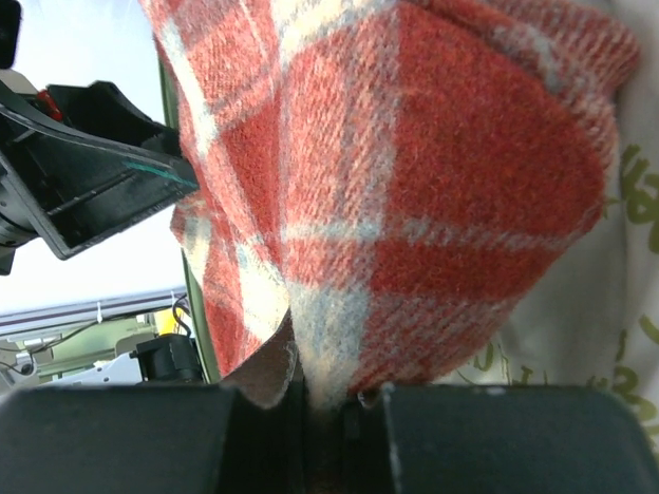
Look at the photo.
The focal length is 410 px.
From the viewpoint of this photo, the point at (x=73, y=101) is 282 mm away.
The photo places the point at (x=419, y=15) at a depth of 66 mm.
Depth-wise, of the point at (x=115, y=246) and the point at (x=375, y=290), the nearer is the point at (x=375, y=290).
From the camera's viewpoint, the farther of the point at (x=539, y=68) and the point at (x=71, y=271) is the point at (x=71, y=271).
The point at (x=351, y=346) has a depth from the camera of 72 mm.
